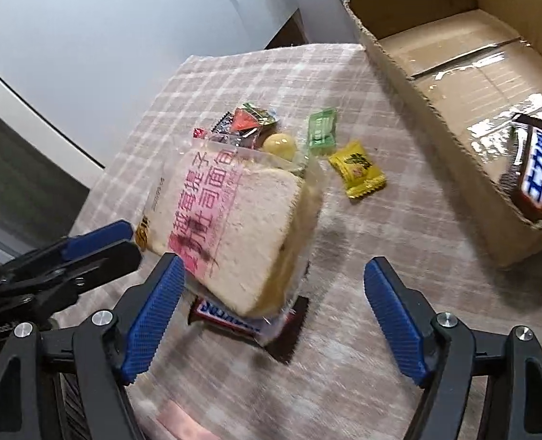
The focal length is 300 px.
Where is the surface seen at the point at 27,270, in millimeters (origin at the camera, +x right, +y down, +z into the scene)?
(-173, 43, 156)

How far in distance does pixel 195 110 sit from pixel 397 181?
0.854ft

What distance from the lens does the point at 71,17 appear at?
0.276m

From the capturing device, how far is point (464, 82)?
0.589 ft

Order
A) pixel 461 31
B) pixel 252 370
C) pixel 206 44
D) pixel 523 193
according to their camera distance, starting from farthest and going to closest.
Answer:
pixel 206 44 → pixel 461 31 → pixel 252 370 → pixel 523 193

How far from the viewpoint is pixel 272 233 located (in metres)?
0.141

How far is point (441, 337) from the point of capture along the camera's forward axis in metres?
0.069

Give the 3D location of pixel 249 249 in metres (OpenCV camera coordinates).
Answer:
(-0.011, 0.015, 0.144)

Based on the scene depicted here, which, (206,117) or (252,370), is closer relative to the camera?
(252,370)

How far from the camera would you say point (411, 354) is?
0.231ft

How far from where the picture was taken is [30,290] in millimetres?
112

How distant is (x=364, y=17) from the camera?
0.224 m

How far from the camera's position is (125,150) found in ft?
1.250

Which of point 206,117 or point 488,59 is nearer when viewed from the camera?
point 488,59

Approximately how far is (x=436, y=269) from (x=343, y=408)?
0.305ft

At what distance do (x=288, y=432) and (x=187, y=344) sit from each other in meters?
0.096

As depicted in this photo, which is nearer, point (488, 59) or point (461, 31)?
point (488, 59)

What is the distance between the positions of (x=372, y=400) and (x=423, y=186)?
0.133m

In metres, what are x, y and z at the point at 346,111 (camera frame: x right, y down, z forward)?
(0.063, -0.089, 0.228)

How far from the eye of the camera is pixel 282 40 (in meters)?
0.727

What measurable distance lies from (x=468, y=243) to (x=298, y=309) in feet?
0.353

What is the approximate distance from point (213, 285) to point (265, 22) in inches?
25.04

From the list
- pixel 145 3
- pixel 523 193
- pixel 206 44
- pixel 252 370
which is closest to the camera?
pixel 523 193
